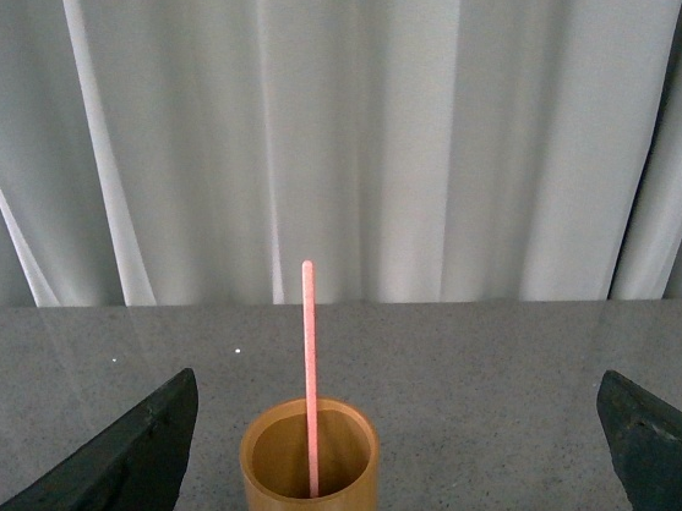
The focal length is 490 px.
Q1. What distance is the spot at pixel column 528, row 215 from the camera at?
Options: 619 mm | 1338 mm
A1. 619 mm

Q2. What distance is the spot at pixel column 383, row 294 from the camera at?
Options: 318 mm | 1394 mm | 666 mm
A2. 666 mm

Q3. What distance is the spot at pixel column 108, row 141 from the camera at?
Options: 1697 mm | 1150 mm | 780 mm | 528 mm
A3. 528 mm

Q4. What distance is the spot at pixel column 468, row 308 from the camera at?
Options: 638 mm | 300 mm
A4. 638 mm

Q5. What distance is the spot at pixel column 109, row 471 from the camera at?
Options: 22 mm | 39 mm | 69 mm | 123 mm
A5. 69 mm

